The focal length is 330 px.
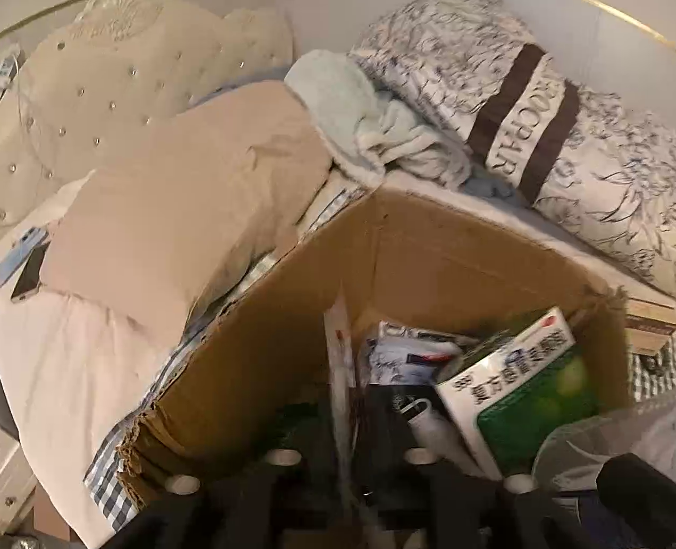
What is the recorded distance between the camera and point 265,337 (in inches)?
7.68

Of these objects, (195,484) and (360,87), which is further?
(360,87)

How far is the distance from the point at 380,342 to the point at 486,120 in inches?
14.80

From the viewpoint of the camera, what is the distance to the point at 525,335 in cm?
16.5

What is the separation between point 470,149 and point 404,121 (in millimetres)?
136

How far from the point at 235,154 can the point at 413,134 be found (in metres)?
0.295

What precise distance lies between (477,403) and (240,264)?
25.2 centimetres

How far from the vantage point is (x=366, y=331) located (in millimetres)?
330

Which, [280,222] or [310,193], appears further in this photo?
[310,193]

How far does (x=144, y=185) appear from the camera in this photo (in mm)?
354

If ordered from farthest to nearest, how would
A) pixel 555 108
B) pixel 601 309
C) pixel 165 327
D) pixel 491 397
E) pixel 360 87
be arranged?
pixel 360 87, pixel 555 108, pixel 165 327, pixel 601 309, pixel 491 397

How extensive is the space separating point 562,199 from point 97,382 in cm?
64.2

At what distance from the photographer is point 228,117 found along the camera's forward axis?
48.7cm

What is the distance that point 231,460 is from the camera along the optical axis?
0.194m

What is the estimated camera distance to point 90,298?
321mm

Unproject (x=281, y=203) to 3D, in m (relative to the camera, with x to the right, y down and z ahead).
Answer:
(-0.073, -0.094, 0.418)

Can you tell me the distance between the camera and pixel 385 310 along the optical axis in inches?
13.39

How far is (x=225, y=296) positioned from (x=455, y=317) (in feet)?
0.743

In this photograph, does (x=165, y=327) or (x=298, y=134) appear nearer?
(x=165, y=327)

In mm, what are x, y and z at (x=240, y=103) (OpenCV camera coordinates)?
(-176, -315, 521)

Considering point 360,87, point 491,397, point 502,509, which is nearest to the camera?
point 502,509

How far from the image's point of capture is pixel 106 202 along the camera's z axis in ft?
1.119

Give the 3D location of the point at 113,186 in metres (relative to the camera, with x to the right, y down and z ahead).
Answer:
(-0.299, -0.126, 0.354)
